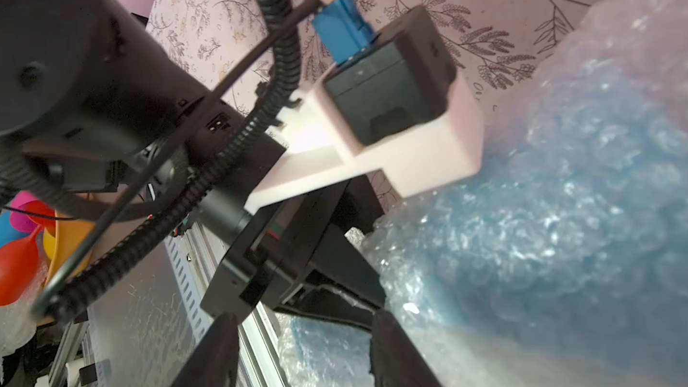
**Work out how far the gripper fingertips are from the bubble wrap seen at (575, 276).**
Estimated at 74 millimetres.

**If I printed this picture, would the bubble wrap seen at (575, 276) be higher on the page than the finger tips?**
Yes.

